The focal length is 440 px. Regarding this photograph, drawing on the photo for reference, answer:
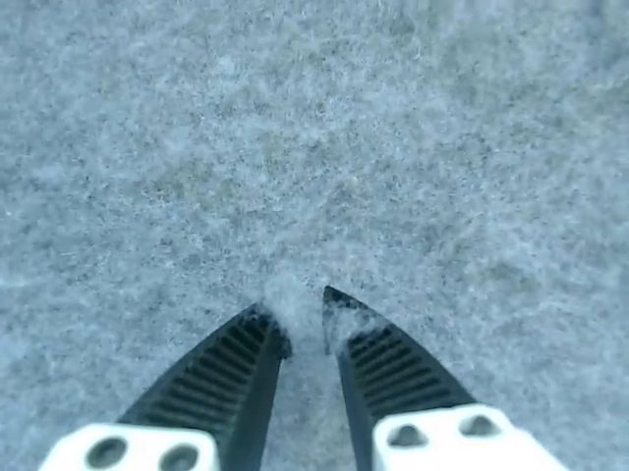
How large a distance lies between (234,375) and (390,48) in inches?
4.14

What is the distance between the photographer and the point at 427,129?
13.5 centimetres

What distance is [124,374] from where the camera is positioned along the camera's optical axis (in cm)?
13.9

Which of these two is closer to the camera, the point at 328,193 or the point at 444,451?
the point at 444,451

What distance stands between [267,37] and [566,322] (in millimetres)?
124

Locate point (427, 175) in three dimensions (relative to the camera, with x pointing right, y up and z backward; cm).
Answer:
(3.4, 1.8, -13.4)

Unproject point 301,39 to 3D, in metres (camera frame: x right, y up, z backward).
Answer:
(-0.004, 0.062, -0.140)

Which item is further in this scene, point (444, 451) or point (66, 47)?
point (66, 47)

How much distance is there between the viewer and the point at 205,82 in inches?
5.60

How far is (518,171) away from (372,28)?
0.062 meters

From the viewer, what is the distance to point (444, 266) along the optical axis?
5.18 inches

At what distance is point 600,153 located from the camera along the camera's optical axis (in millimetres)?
130

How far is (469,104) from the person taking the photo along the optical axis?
0.440 feet

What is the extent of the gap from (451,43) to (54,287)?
146mm

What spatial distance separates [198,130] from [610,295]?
13.3 centimetres

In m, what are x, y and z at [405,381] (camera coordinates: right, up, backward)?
(0.019, -0.031, -0.093)

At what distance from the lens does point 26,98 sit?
14.7cm

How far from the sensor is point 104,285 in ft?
0.463

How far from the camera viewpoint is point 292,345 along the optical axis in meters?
0.132

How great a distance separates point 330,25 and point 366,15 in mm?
11

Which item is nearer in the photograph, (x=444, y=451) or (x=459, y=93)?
(x=444, y=451)
